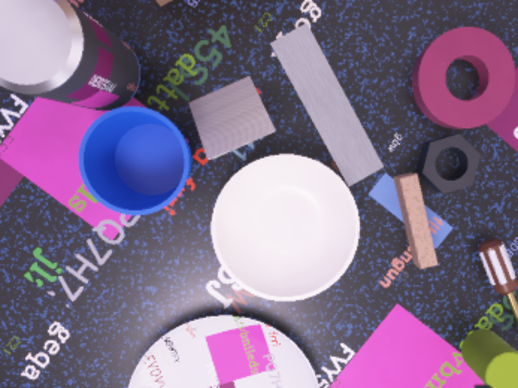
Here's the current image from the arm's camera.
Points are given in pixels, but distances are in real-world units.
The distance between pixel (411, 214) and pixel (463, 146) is 0.061 m.
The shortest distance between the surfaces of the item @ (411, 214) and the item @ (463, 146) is 0.004 m.
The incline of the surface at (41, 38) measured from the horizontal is 0°.
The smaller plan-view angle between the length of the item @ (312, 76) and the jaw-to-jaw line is 61°.
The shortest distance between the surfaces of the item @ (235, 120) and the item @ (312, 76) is 0.024 m.
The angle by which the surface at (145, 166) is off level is 0°.
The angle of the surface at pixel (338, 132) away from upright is 90°.
